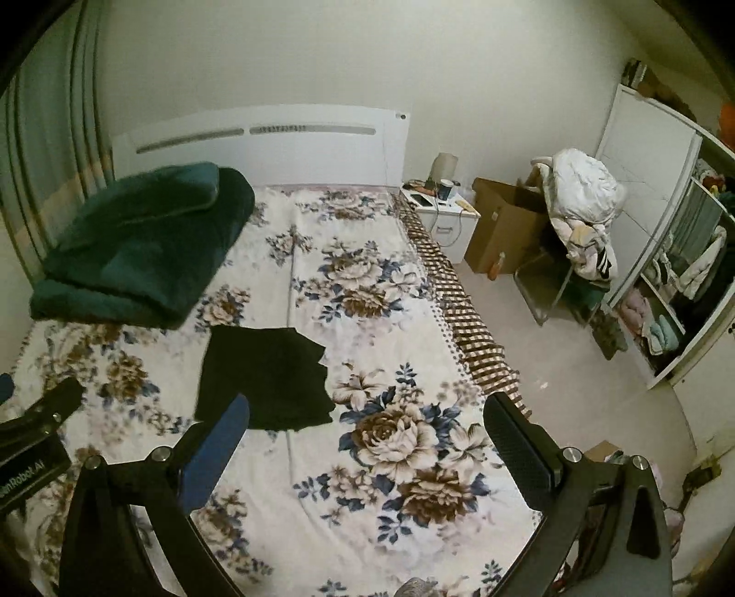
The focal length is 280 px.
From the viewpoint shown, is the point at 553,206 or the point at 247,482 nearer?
the point at 247,482

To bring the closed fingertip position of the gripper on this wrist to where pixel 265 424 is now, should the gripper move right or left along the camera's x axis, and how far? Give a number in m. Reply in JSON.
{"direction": "left", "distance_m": 0.207}

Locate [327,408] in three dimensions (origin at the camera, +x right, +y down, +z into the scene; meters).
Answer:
(-0.078, 0.207, 0.567)

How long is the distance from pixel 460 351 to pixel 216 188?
974 millimetres

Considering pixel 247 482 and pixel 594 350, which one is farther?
pixel 594 350

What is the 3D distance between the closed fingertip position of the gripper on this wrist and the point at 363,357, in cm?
54.6

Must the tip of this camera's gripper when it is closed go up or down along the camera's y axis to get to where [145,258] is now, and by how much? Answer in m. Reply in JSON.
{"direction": "up", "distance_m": 0.186}

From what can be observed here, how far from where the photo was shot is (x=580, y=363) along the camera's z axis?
1.329 m

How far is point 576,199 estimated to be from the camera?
1070mm

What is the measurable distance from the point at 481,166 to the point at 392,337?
1437mm

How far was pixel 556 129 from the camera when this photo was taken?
129.3 cm

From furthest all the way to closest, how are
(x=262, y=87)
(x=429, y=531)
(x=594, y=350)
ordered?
(x=594, y=350)
(x=262, y=87)
(x=429, y=531)

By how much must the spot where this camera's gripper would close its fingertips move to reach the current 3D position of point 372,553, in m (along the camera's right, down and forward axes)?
(0.014, 0.405, 0.242)

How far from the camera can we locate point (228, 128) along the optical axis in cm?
107.3

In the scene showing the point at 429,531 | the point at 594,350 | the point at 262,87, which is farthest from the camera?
the point at 594,350

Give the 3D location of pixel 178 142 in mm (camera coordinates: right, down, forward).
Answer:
(-973, -884, 1033)

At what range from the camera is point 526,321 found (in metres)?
1.507

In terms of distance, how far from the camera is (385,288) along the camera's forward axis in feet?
2.776

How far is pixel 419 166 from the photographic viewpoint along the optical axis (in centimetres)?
146.8

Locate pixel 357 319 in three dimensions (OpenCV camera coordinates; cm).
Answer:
(-1.9, 2.1, 75.0)

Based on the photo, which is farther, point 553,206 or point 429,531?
point 553,206

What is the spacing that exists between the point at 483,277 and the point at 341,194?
1052mm

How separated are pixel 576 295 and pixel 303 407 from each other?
6.671 ft

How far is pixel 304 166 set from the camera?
4.227 ft

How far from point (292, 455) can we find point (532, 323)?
155.5 cm

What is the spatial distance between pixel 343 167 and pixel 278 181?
0.349 metres

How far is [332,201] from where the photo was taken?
1.218m
